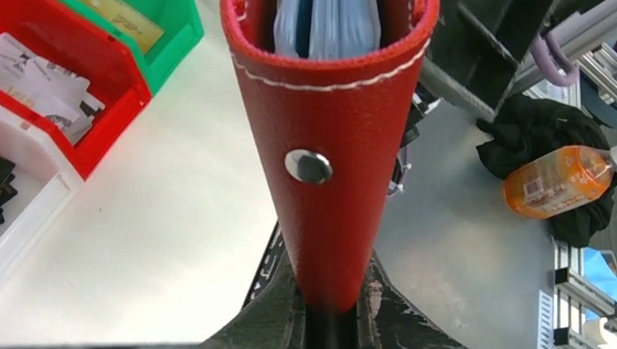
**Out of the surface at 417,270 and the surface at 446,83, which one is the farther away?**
the surface at 417,270

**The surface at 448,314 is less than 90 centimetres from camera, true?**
yes

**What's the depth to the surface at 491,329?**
68.1 centimetres

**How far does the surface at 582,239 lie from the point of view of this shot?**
85.0 centimetres

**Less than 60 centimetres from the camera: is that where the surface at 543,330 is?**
no

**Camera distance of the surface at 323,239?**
8.1 centimetres

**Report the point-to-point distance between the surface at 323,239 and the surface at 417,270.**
60.7 centimetres

